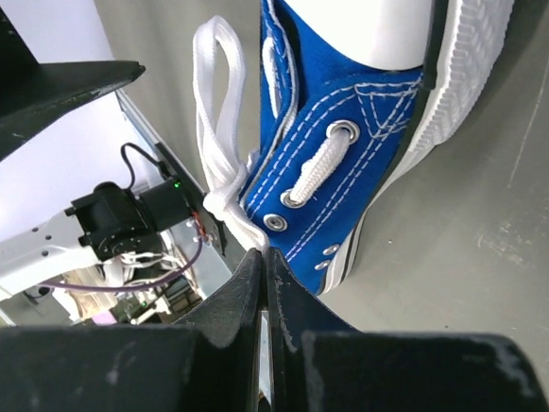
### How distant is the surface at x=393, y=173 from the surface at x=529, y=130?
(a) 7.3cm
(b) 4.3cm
(b)

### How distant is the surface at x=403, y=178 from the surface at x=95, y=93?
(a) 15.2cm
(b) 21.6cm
(a)

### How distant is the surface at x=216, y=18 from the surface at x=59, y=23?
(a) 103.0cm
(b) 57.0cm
(b)

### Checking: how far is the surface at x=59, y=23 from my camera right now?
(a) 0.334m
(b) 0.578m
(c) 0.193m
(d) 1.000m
(b)

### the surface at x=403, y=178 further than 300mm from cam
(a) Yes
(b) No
(b)

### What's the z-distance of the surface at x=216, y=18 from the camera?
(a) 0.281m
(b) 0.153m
(b)

